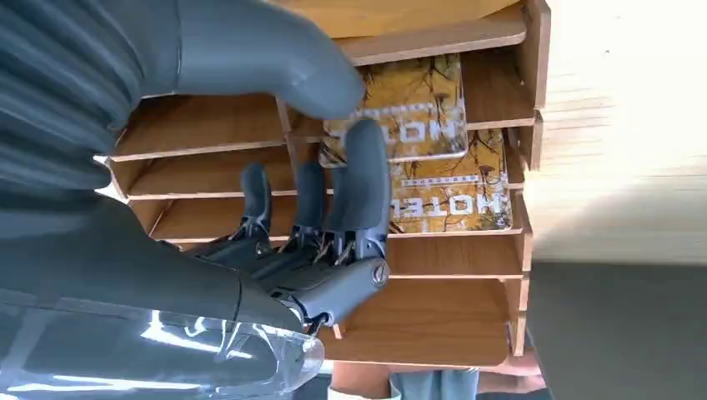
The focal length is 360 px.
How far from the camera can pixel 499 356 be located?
19.3 centimetres

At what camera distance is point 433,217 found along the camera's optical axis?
14.8cm

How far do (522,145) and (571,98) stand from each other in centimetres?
9.0

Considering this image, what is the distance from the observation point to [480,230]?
0.142 metres

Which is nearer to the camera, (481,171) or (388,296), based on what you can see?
(481,171)

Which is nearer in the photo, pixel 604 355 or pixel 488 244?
pixel 488 244

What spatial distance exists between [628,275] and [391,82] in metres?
0.328

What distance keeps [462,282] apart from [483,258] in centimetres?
5.3

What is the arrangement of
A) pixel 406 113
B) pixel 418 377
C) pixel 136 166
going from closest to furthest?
1. pixel 406 113
2. pixel 136 166
3. pixel 418 377

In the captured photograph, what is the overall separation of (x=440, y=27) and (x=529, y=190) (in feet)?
0.620

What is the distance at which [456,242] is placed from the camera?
0.627 feet

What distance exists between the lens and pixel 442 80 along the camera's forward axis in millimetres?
143

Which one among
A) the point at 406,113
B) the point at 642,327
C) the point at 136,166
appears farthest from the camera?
the point at 642,327

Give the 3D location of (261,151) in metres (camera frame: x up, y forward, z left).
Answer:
(0.028, 0.194, 0.050)

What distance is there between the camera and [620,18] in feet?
0.569

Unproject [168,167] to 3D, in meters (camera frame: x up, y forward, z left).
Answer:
(0.019, 0.201, 0.103)

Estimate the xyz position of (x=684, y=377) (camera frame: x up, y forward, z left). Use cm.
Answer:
(-11.5, 23.7, -21.8)

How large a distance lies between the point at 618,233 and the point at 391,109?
287 millimetres

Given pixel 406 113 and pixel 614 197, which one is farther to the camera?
pixel 614 197

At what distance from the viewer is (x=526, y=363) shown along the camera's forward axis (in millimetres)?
560

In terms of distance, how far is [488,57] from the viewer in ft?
0.534

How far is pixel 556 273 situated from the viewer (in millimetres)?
345

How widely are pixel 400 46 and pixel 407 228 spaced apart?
0.235 ft
